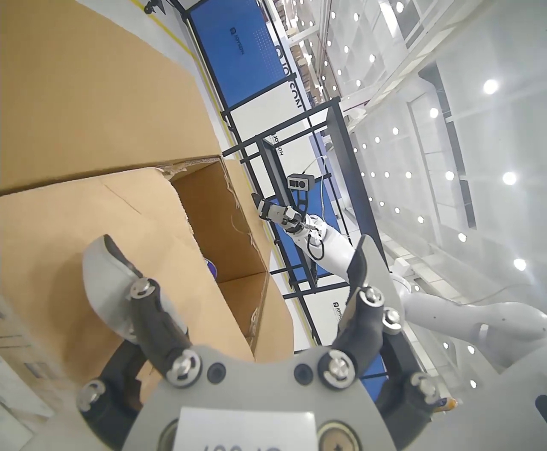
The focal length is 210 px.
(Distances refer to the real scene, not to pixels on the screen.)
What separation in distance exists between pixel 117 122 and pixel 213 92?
3.411 metres

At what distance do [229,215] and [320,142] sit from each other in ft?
9.244

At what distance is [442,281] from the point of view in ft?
15.566

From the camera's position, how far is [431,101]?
3893 mm

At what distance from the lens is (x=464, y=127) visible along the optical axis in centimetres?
362.6

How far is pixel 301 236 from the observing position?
560mm

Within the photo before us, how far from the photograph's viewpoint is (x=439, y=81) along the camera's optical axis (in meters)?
3.604

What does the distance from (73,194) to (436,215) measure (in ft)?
20.679

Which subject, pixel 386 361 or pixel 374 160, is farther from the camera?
pixel 374 160

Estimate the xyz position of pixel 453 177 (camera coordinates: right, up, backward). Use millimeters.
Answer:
(4096, 1114, -4142)

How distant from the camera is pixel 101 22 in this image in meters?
0.136

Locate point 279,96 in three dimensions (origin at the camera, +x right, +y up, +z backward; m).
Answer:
(0.250, 1.810, -2.748)

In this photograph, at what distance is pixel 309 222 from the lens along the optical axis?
1.823ft

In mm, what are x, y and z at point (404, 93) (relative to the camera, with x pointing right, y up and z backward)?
(3185, 3024, -4338)

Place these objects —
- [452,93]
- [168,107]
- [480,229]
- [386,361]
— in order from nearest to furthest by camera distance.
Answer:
[386,361]
[168,107]
[452,93]
[480,229]

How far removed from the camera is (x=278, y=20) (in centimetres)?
266.6

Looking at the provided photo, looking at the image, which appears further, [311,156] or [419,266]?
[419,266]

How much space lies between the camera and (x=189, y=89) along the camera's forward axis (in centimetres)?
26.2

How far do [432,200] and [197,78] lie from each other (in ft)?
18.067

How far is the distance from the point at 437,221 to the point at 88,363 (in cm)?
634.4

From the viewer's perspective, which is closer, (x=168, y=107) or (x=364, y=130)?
(x=168, y=107)

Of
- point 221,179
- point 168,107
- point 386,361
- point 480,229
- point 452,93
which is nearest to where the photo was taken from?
point 386,361

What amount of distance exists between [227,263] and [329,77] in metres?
5.707
